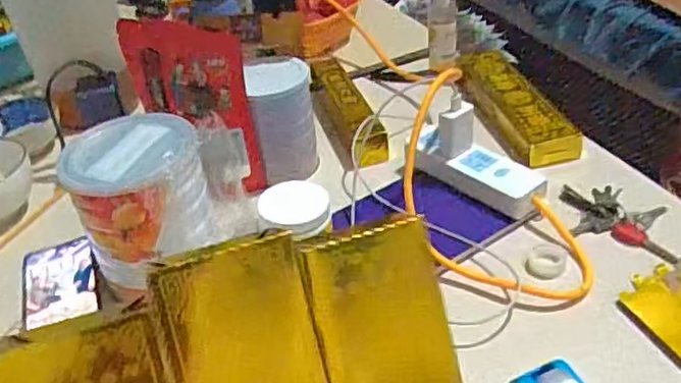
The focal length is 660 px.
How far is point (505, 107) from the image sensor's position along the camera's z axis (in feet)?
2.845

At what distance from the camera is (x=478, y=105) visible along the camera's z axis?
90.0 centimetres

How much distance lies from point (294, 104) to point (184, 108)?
0.127m

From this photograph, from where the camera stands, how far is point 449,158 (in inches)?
30.01

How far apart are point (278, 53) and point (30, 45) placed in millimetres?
385

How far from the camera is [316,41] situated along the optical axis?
1.077 metres

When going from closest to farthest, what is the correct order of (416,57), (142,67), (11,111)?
(142,67) < (11,111) < (416,57)

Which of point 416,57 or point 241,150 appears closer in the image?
point 241,150

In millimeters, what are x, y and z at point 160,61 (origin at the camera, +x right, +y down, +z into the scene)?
(-200, -144, 733)

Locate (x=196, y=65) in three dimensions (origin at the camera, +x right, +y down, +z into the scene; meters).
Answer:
(-0.160, -0.139, 0.731)

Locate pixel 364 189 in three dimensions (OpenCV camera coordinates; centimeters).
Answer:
(2.8, -0.2, 76.9)

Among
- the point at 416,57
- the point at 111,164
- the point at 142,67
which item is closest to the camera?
the point at 111,164

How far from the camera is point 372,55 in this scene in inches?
41.51

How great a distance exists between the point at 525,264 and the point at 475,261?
0.050 metres

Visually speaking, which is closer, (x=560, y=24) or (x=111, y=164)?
(x=111, y=164)

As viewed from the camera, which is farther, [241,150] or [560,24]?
[560,24]

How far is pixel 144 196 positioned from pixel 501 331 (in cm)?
34.9

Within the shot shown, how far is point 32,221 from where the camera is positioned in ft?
2.613

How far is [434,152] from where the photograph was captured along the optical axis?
2.578 ft

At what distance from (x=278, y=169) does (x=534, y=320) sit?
35.6 cm

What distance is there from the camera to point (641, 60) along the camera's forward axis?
4.529 feet

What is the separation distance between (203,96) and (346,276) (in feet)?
1.587

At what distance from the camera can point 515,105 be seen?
2.838 feet
